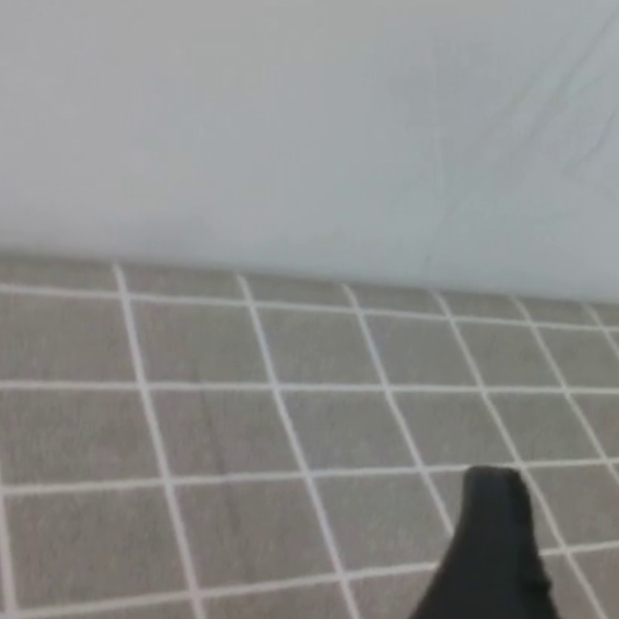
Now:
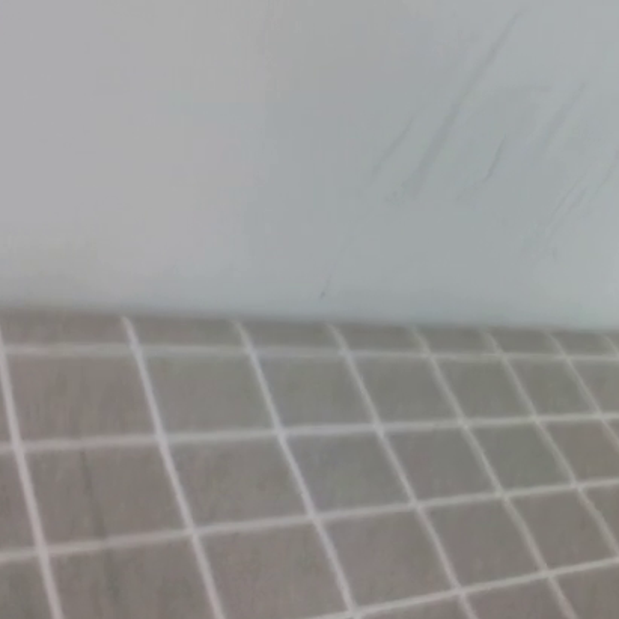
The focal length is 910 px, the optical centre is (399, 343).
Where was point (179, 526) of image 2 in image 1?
[294, 468]
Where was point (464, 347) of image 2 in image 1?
[565, 318]
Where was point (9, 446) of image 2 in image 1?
[135, 385]
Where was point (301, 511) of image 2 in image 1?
[410, 463]
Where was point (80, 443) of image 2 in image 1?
[200, 386]
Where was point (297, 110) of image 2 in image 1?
[413, 65]
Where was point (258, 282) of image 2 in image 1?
[366, 243]
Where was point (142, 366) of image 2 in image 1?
[256, 319]
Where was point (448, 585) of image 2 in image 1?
[554, 542]
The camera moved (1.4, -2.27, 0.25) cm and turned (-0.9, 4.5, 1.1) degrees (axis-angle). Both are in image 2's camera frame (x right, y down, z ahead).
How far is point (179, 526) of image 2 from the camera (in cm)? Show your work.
Match in image 1: (294, 468)
Lens distortion: small
Corrected for the turn = (294, 468) rotated by (0.9, -4.5, -1.1) degrees = (223, 458)
Disparity in y = 458 - 526 = -68 px
Pixels from centre = 458 - 343 = 115 px
Depth = (focal length × move down - pixels from centre × move ahead) / disparity = (910 × (-2.27) - 115 × 0.25) / (-68) = (-2065.7 - 28.75) / (-68) = -2094.45 / (-68) = 30.8 cm
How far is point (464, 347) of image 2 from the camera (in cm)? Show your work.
Match in image 1: (565, 318)
Lens distortion: small
Corrected for the turn = (565, 318) rotated by (0.9, -4.5, -1.1) degrees = (491, 302)
Disparity in y = 302 - 347 = -45 px
Pixels from centre = 302 - 343 = -41 px
Depth = (focal length × move down - pixels from centre × move ahead) / disparity = (910 × (-2.27) - (-41) × 0.25) / (-45) = (-2065.7 - (-10.25)) / (-45) = -2055.45 / (-45) = 45.7 cm
